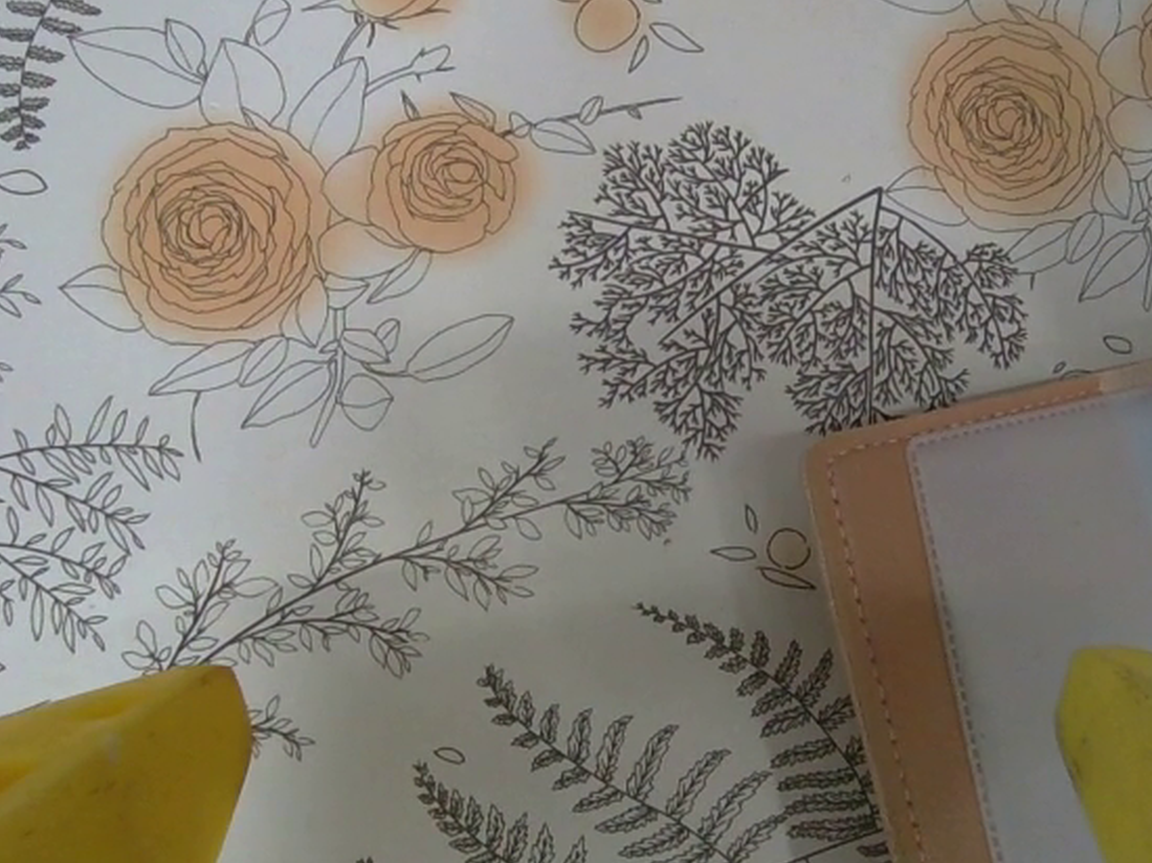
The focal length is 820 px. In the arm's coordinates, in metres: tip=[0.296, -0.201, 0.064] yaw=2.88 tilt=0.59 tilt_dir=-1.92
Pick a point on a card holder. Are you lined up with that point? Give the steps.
Card holder: at (1002, 533)
Where the gripper would land: (632, 634)
Error right in the image ≈ 0.066 m
Error up in the image ≈ 0.017 m
Image right, in the arm's axes = (cos(yaw), sin(yaw)) = (cos(2.88), sin(2.88)) = (-0.966, 0.259)
Image up, in the arm's axes = (-sin(yaw), cos(yaw)) = (-0.259, -0.966)
Move = error right × image right + error up × image up = 0.066 × (-0.966, 0.259) + 0.017 × (-0.259, -0.966) = (-0.068, 0.001) m
Goal = tip + move = (0.296, -0.201) + (-0.068, 0.001) = (0.228, -0.200) m
Length of the move = √((-0.068)² + 0.001²) = 0.068 m
Lined up (within 0.02 m)? 0.068 ≥ 0.02, so no
